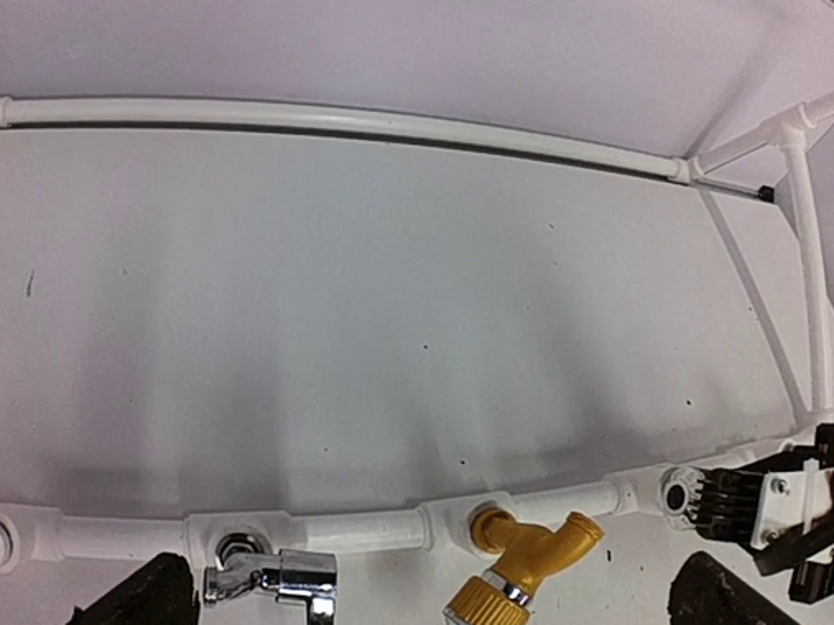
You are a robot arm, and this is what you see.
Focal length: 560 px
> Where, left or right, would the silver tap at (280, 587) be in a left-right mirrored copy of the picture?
Right
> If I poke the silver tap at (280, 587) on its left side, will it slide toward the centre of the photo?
Yes
